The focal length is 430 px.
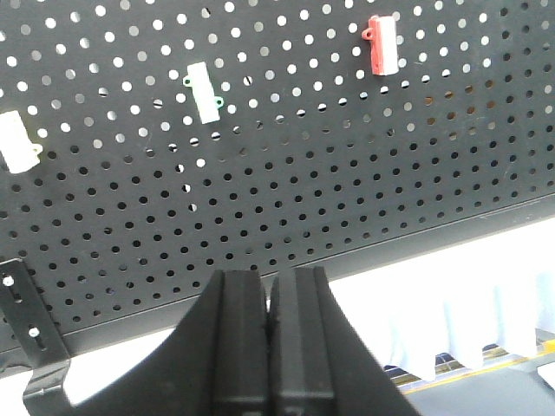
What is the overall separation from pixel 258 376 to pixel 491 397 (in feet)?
4.54

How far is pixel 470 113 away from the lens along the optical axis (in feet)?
1.09

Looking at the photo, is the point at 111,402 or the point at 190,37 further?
the point at 190,37

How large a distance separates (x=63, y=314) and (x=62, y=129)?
148 mm

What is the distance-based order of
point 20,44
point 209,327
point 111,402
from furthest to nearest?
point 20,44 → point 209,327 → point 111,402

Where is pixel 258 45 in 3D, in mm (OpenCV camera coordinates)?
(-6, -99, 296)

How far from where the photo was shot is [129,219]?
322 millimetres

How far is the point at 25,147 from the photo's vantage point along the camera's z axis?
288 millimetres

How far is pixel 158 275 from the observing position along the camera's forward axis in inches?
13.40

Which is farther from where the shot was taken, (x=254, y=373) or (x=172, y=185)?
(x=172, y=185)

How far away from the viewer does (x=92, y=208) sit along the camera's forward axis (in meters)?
0.32

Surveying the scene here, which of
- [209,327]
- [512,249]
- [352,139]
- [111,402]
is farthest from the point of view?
[512,249]

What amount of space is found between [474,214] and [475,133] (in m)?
0.07

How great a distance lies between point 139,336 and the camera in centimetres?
35.5

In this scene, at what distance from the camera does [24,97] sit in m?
0.28

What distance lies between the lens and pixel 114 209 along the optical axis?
1.043ft

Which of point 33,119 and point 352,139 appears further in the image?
point 352,139

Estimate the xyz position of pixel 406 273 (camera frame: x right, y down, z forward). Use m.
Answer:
(0.116, 0.071, 0.361)

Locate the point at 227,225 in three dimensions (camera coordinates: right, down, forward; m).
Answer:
(-0.032, 0.029, 0.336)

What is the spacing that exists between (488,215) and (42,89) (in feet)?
1.17

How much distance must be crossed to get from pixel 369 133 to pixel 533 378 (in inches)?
49.48

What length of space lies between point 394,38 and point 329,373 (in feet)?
0.87

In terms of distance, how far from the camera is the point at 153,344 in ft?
1.15
